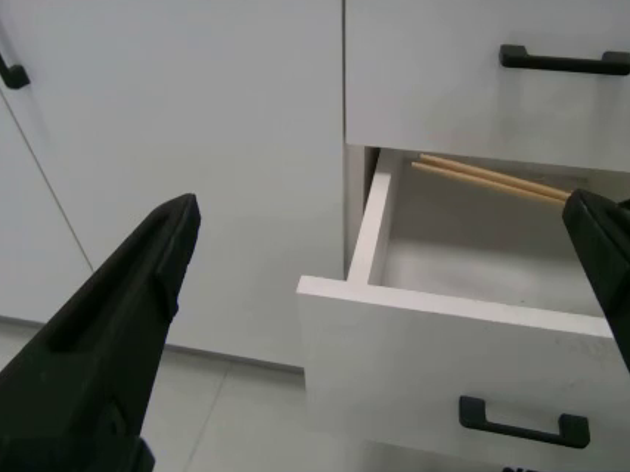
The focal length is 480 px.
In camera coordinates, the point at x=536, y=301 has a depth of 0.537 meters.
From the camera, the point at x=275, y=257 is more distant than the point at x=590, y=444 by 0.210 meters.
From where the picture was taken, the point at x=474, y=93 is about 0.416 meters away.
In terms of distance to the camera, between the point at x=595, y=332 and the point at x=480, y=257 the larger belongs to the point at x=480, y=257.
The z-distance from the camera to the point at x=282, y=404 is 0.794 meters.
